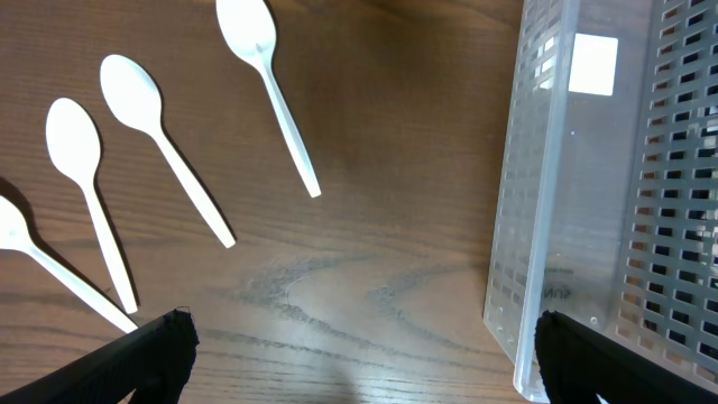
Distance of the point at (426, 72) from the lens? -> The distance between the lens and the point at (426, 72) is 28 cm.
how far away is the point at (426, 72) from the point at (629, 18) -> The point at (629, 18) and the point at (426, 72) are 16 cm apart.
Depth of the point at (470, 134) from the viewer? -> The image puts the point at (470, 134) at a depth of 28 cm.
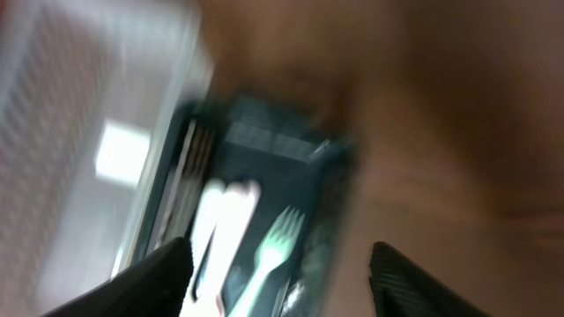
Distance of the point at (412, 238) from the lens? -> The distance between the lens and the point at (412, 238) is 27 cm.
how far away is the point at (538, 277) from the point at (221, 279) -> The point at (221, 279) and the point at (538, 277) are 30 cm apart.
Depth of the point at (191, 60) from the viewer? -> The image puts the point at (191, 60) at a depth of 28 cm.
